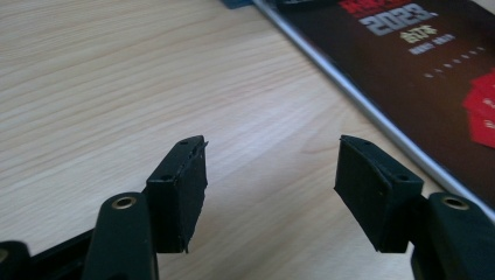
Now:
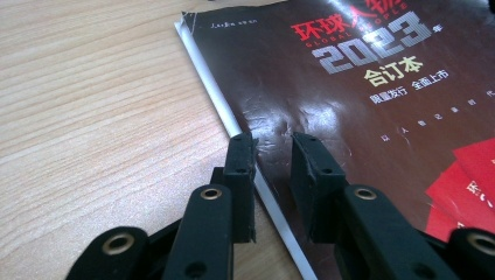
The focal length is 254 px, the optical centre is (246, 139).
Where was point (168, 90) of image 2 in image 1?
[205, 98]
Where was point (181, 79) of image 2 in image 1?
[215, 88]
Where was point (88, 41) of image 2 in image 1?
[119, 48]
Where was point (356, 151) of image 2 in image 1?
moved
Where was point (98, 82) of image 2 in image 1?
[138, 89]
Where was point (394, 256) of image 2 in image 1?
on the gripper
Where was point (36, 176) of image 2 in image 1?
[97, 182]
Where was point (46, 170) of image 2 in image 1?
[104, 176]
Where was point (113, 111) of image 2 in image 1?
[157, 118]
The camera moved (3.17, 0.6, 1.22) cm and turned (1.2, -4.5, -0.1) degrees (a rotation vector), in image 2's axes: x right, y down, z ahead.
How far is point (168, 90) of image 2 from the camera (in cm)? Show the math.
Match in image 1: (205, 98)
Lens distortion: small
With the camera's turn undone = (205, 98) rotated by (-1.2, 4.5, 0.1) degrees = (225, 104)
Disparity in x = 225 - 168 = 57 px
Pixels from centre = 225 - 246 = -21 px
Depth = (focal length * move right - pixels from centre * move ahead) / disparity = (254 * 3.17 - (-21) * 1.22) / 57 = (805.18 - (-25.62)) / 57 = 830.8 / 57 = 14.6 cm
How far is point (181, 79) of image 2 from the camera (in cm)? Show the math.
Match in image 1: (215, 88)
Lens distortion: small
With the camera's turn undone = (215, 88) rotated by (-1.2, 4.5, 0.1) degrees = (235, 94)
Disparity in x = 235 - 181 = 54 px
Pixels from centre = 235 - 246 = -11 px
Depth = (focal length * move right - pixels from centre * move ahead) / disparity = (254 * 3.17 - (-11) * 1.22) / 54 = (805.18 - (-13.42)) / 54 = 818.6 / 54 = 15.2 cm
